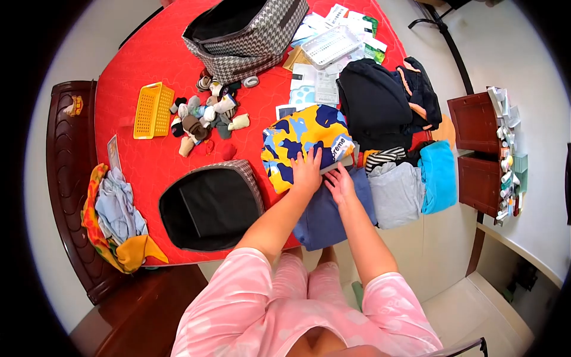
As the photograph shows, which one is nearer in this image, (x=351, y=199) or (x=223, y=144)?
(x=351, y=199)

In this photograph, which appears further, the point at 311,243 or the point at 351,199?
the point at 311,243

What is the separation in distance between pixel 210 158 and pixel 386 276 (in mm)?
778

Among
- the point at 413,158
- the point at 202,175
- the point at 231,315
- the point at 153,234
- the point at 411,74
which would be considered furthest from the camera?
the point at 153,234

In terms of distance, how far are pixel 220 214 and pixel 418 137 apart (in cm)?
97.1

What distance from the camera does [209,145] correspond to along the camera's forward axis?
0.702 m

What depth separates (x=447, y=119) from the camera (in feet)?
2.638

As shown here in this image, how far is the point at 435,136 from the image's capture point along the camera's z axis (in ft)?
2.544

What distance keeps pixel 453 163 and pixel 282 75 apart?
2.670ft

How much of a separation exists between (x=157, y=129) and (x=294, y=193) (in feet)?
2.329

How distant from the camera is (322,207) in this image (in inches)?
23.71

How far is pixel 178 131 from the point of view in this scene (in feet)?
2.238

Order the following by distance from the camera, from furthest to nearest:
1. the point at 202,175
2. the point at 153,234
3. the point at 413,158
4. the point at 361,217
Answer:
the point at 153,234
the point at 202,175
the point at 413,158
the point at 361,217

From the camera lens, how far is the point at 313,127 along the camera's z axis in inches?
23.58

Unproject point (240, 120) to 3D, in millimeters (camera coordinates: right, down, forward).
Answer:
(-243, -254, 665)

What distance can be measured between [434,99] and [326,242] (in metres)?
0.683

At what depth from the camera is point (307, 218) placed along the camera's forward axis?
1.992 ft

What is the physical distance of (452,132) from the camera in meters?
0.808

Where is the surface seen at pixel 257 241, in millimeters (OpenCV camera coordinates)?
(-91, 117, 356)

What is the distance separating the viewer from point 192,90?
0.666 metres

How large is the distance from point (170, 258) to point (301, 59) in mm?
1307

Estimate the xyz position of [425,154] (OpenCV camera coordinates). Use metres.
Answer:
(0.500, -0.122, 0.613)

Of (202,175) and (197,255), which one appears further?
(197,255)
